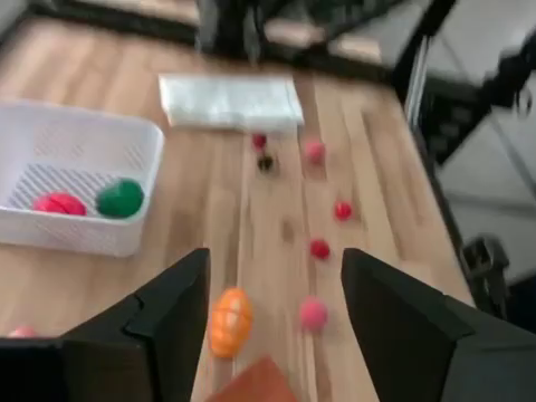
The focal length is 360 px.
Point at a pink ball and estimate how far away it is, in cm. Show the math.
Location: (313, 310)
Edge pixels: (313, 297), (313, 331)
Apparent span = 331 - 297 = 34 px
Real span: about 3.5 cm
Distance from the camera = focal length * real span / apparent span = 360 * 3.5 / 34 = 37.1 cm
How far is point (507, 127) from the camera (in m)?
2.567
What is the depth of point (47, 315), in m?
0.354
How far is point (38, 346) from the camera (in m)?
0.034
